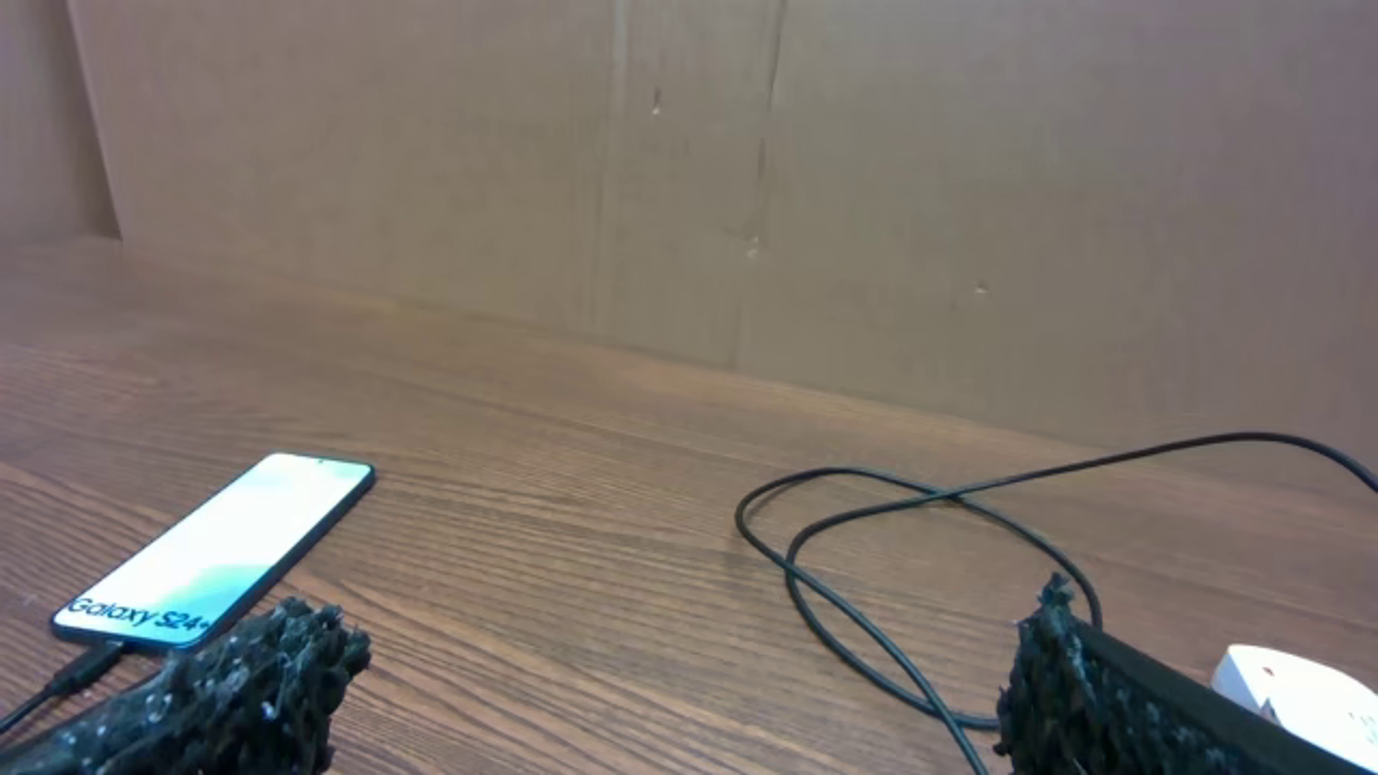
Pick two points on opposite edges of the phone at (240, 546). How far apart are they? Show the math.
Real size ≈ 15.1 cm
Edges: (116, 638), (351, 464)
Size in the image = √((351 − 116)² + (638 − 464)²) = 292 px
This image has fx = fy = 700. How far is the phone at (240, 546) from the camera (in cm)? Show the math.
Depth = focal length × real size ÷ size in the image = 700 × 15.1 ÷ 292 = 36.2 cm
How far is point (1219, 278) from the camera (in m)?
0.512
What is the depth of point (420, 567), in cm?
38.0
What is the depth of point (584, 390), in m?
0.597
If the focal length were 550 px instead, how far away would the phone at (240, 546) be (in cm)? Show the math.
Depth = focal length × real size ÷ size in the image = 550 × 15.1 ÷ 292 = 28.4 cm
